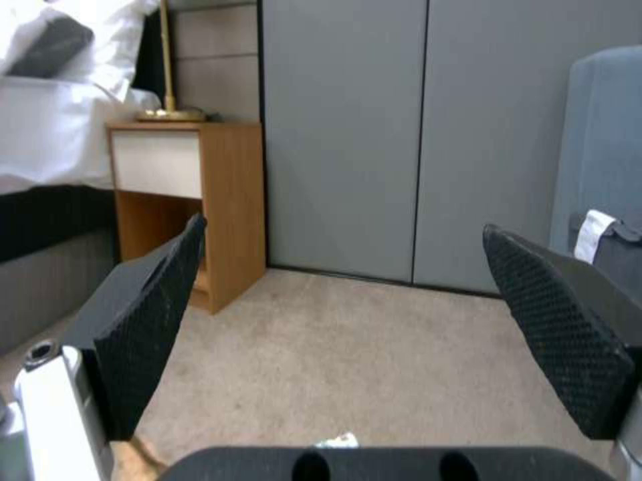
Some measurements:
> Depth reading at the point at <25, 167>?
About 0.815 meters
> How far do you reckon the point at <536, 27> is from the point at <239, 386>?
About 1.075 meters
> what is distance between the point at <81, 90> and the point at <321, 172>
About 0.758 meters
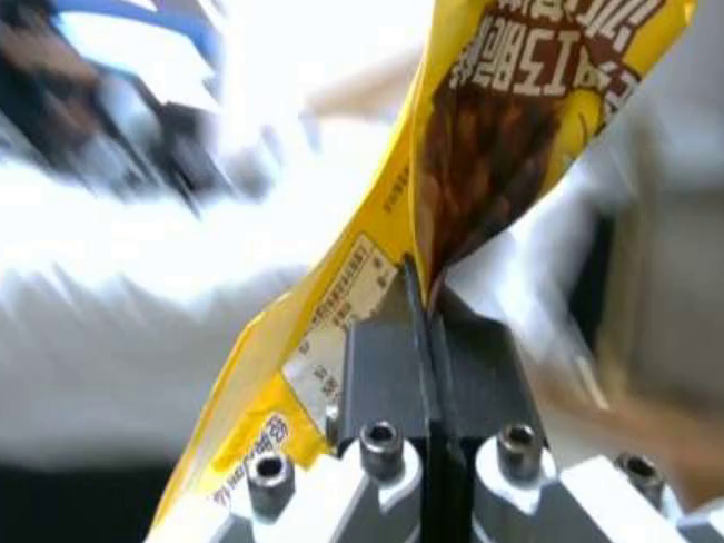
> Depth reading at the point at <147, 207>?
About 0.703 meters
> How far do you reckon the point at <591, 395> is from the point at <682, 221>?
About 0.398 meters
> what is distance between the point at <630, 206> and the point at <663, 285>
About 0.149 meters
